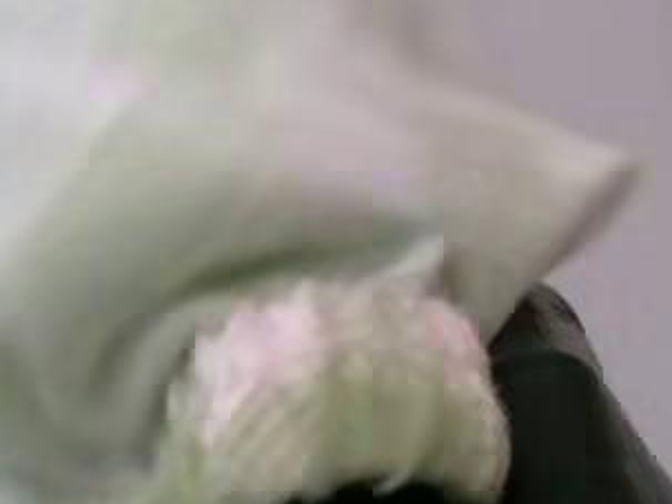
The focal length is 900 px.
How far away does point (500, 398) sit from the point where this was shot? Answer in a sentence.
It's roughly 64 mm from the lens.
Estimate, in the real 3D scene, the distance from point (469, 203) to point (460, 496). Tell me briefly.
Straight line: 22 mm.
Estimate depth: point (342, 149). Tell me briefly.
Depth: 69 mm.
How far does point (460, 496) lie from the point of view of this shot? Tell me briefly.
60 mm, roughly.
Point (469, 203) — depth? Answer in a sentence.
That's 69 mm.
